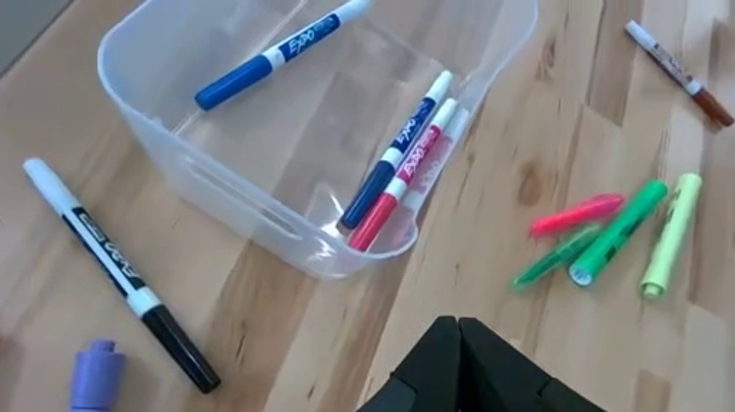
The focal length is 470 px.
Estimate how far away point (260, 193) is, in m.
0.179
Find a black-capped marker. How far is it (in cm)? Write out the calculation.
Location: (118, 272)
Edge pixels: (27, 160), (215, 388)
Size in pixels = sqrt((215 - 27)^2 + (388 - 160)^2) = 296 px
Actual size ≈ 13.8 cm
Distance from the camera = focal length * actual size / size in pixels = 470 * 13.8 / 296 = 21.9 cm
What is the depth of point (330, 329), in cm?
25.1
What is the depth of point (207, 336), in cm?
22.8
